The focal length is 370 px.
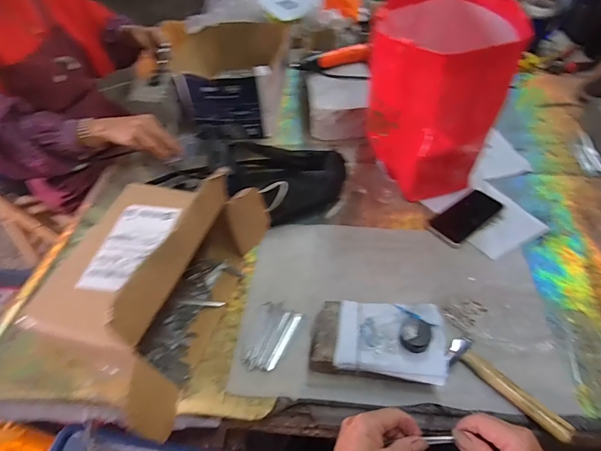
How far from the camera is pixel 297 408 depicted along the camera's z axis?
464mm

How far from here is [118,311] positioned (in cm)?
35.2

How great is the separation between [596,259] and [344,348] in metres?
0.44

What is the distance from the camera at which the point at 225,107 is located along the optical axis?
79.8 centimetres

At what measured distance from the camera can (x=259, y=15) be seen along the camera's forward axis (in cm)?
108.6

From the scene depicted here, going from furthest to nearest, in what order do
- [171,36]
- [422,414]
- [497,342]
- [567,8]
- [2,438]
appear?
[567,8] → [171,36] → [2,438] → [497,342] → [422,414]

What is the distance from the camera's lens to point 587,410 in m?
0.42

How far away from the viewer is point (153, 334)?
514 millimetres

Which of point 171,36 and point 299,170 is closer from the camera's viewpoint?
point 299,170

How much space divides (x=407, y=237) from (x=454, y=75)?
250 millimetres

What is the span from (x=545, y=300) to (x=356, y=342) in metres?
0.29

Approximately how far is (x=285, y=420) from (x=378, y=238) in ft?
1.00

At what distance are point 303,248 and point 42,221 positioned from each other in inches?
33.69

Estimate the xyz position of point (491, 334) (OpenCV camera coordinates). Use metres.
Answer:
(0.265, 0.152, 0.497)

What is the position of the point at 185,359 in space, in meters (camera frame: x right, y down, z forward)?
(-0.155, 0.183, 0.510)

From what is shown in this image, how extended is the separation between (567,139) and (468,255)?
42.0 centimetres

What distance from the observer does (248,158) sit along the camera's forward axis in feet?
2.39

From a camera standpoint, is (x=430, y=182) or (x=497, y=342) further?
(x=430, y=182)

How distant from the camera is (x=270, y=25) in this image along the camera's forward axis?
948 mm

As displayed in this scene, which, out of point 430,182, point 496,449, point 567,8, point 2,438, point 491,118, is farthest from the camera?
point 567,8

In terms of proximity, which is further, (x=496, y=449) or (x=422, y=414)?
(x=422, y=414)

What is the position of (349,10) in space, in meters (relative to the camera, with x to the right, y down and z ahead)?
(0.137, -0.586, 1.025)

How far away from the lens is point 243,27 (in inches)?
37.39
